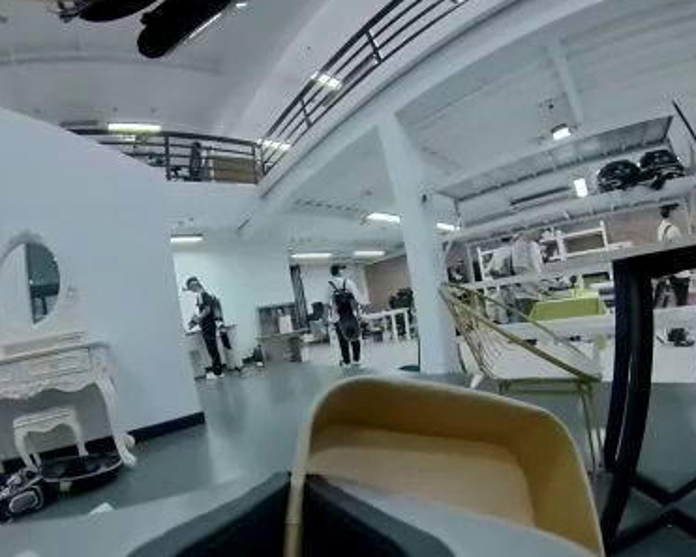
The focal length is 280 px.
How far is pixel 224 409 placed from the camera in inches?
82.46

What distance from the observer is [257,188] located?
4.141 meters

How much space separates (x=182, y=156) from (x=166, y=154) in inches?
10.85

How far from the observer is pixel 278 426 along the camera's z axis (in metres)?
1.627

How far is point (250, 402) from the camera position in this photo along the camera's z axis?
2268mm

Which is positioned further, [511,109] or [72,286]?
[511,109]

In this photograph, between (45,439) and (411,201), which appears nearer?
(45,439)

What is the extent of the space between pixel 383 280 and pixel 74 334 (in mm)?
6434

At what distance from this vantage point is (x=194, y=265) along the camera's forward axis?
4.404 metres

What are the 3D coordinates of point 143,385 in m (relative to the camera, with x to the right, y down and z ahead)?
(-1.395, 0.695, 1.538)

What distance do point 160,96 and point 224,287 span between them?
4567mm

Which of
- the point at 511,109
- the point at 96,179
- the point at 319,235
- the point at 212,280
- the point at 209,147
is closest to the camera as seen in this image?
the point at 96,179

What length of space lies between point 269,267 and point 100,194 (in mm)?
3834

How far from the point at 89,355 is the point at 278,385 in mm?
2001

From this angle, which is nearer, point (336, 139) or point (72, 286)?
point (72, 286)

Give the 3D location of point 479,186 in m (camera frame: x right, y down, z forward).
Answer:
(1.150, -0.820, 2.478)

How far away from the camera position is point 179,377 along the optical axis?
1744 millimetres

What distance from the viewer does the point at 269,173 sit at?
152.96 inches

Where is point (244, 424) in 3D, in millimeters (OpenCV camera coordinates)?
(-699, 1003, 1699)

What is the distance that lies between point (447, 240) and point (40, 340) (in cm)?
295.0

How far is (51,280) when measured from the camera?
1.274m

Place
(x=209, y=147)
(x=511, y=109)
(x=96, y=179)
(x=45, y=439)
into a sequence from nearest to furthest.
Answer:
(x=45, y=439) < (x=96, y=179) < (x=511, y=109) < (x=209, y=147)

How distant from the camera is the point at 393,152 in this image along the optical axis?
2.505 metres
